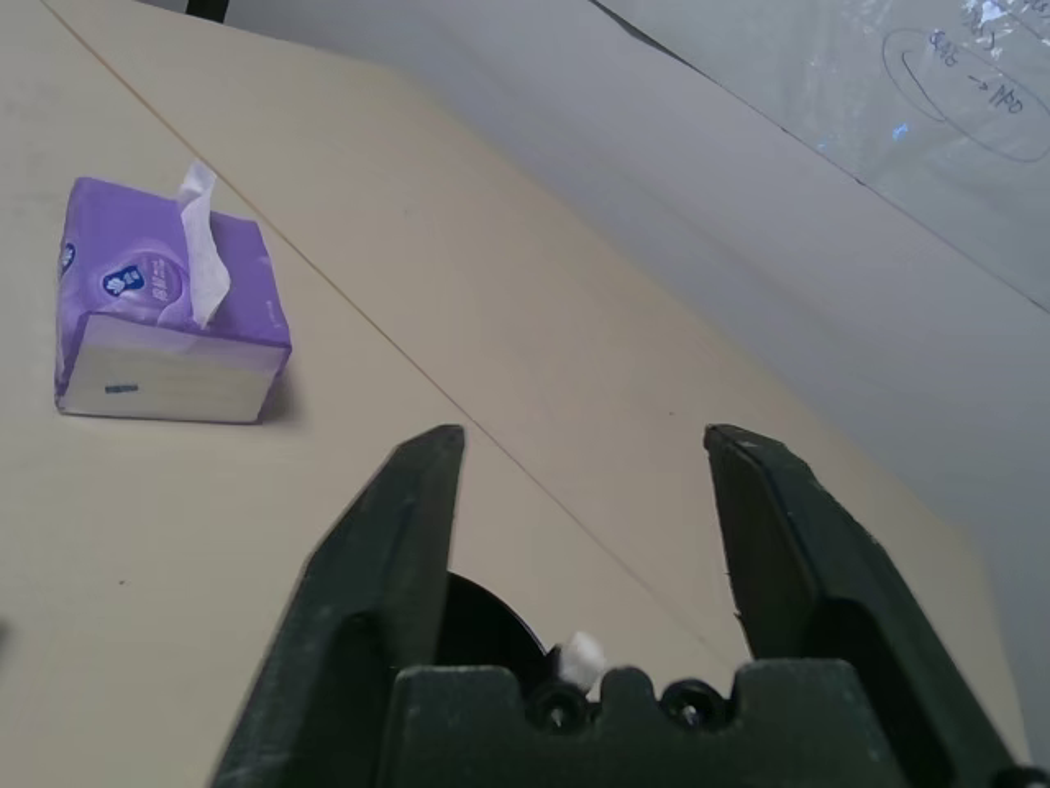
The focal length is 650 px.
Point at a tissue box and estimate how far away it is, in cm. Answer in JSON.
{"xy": [136, 357], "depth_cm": 30.2}
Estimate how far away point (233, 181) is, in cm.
55.9
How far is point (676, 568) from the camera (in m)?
0.487
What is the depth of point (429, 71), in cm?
163.0
